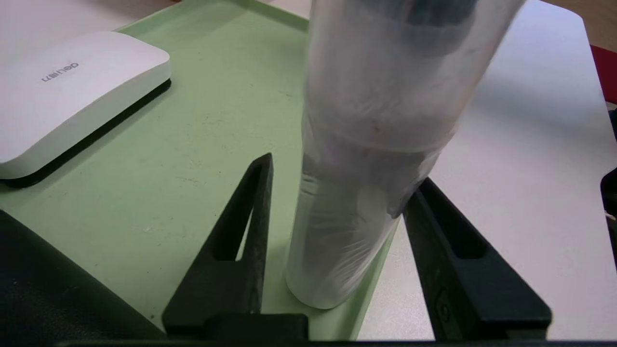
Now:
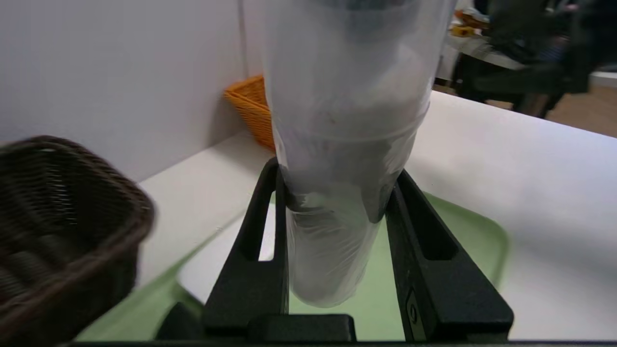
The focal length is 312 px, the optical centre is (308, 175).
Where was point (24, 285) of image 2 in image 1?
out of view
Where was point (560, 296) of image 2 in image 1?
[489, 143]
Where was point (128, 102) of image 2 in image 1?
out of view
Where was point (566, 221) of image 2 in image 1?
[497, 74]
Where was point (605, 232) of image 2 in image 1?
[532, 84]
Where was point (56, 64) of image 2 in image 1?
out of view
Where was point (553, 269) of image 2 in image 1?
[483, 117]
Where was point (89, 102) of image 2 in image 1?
out of view
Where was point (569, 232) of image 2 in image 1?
[499, 83]
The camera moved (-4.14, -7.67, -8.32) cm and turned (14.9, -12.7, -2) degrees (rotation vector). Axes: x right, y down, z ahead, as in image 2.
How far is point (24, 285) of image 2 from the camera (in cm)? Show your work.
Same point in image 1: out of view, so can't triangulate
Depth ≈ 28.4 cm
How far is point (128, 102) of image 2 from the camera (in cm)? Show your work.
Same point in image 1: out of view, so can't triangulate
Depth ≈ 37.5 cm
